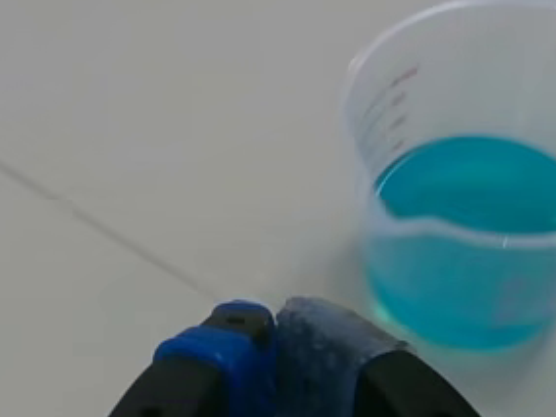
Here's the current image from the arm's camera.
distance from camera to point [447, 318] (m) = 0.27
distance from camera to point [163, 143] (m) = 0.36
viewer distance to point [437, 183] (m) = 0.29
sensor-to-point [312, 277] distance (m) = 0.31
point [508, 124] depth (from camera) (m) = 0.29
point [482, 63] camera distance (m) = 0.28
